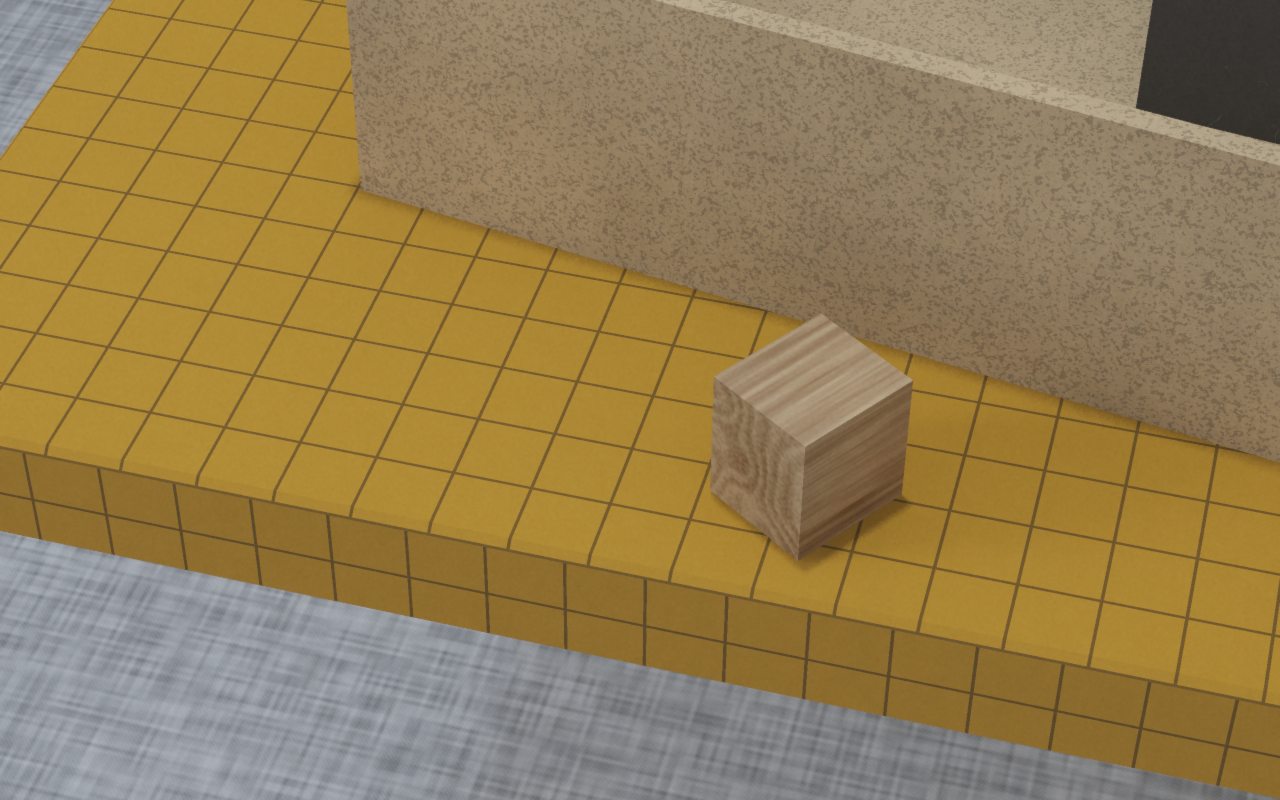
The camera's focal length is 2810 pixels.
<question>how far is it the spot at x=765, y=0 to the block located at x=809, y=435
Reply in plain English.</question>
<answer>Best guess: 19.2 cm.</answer>
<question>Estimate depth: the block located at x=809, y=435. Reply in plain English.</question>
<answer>54.9 cm, roughly.</answer>
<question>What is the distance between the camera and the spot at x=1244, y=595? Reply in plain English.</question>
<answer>Roughly 56.2 cm.</answer>
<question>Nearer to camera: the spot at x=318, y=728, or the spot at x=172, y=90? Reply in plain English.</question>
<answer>That's the spot at x=172, y=90.</answer>
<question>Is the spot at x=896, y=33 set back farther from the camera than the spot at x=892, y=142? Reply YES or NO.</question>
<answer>YES</answer>
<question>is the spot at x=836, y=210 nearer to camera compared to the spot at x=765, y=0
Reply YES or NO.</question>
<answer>YES</answer>
